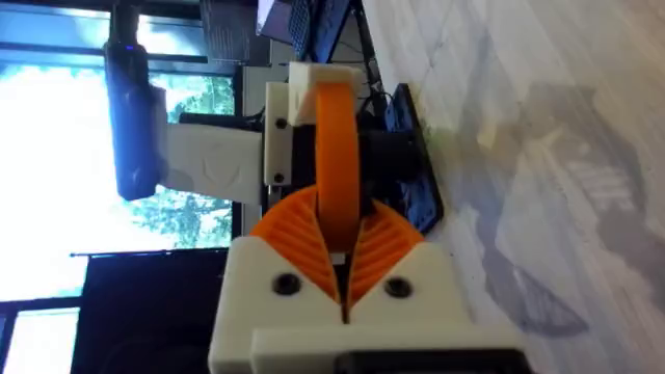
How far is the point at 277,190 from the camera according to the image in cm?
28.5

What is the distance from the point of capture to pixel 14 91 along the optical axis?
2667 millimetres

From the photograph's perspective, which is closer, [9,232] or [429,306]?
[429,306]

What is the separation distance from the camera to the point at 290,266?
0.500ft

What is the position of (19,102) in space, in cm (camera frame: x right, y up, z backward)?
(-221.9, 55.3, -265.0)

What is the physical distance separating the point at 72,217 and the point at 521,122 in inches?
113.50

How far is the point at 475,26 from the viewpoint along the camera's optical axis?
1.168 ft

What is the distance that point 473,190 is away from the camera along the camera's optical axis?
357 mm

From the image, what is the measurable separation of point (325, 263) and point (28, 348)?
271.6cm

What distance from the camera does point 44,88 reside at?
272.8cm

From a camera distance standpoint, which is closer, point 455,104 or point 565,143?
point 565,143

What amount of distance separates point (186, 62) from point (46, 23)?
0.930 meters

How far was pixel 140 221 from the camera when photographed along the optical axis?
259.0 centimetres

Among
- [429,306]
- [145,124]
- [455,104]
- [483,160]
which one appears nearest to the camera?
[429,306]

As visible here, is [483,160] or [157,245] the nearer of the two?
[483,160]

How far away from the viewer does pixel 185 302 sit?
1681 mm

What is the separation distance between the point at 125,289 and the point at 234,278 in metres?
1.792

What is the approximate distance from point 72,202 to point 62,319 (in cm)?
75.6

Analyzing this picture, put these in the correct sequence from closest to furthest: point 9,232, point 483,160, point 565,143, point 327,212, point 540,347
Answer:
point 327,212 < point 565,143 < point 540,347 < point 483,160 < point 9,232

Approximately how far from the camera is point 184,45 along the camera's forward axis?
9.594 ft

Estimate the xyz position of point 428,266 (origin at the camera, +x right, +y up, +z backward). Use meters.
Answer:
(0.037, -0.035, -0.154)

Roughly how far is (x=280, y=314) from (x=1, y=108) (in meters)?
3.412

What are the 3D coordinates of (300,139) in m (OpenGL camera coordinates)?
(-0.025, 0.029, -0.267)
